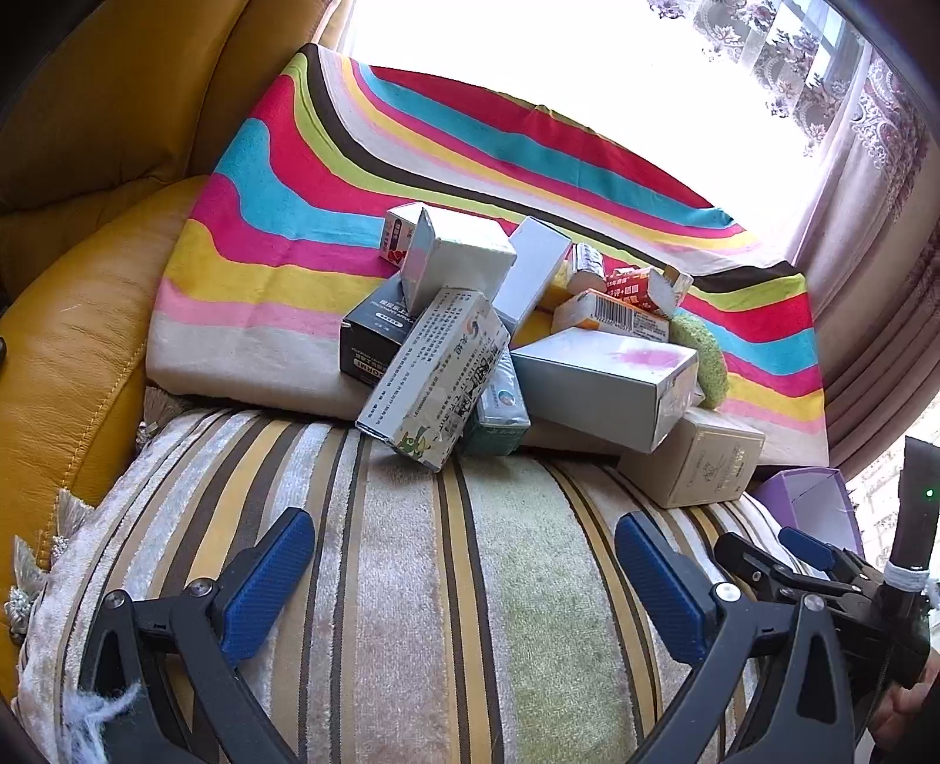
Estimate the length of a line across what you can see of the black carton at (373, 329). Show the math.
Physical span ≈ 5.3 cm
Endpoints: (346, 373), (401, 286)
Span in pixels = √((401 - 346)² + (373 - 286)²) = 103 px
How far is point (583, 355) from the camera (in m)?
0.172
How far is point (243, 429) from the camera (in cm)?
15.1
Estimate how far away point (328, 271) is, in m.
0.232
